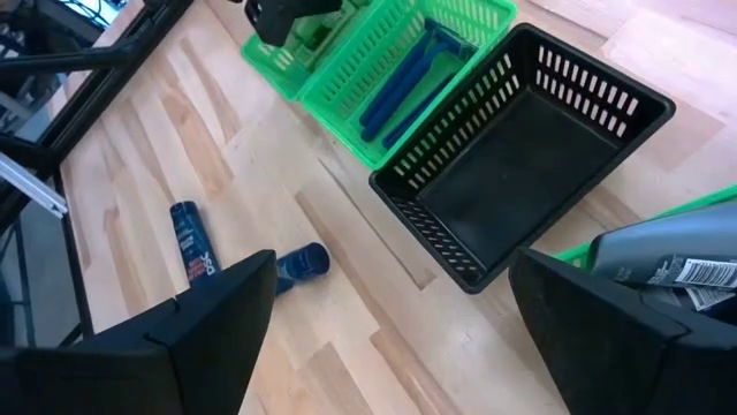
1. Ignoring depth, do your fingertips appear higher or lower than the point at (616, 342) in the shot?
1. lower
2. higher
2.
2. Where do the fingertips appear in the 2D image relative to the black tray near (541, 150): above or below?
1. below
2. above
1.
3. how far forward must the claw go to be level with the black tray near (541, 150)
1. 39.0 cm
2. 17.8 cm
2.
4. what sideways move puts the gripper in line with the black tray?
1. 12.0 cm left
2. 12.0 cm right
2.
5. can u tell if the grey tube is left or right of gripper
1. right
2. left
1.
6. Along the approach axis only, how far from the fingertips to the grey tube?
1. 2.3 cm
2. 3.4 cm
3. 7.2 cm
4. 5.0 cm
4.
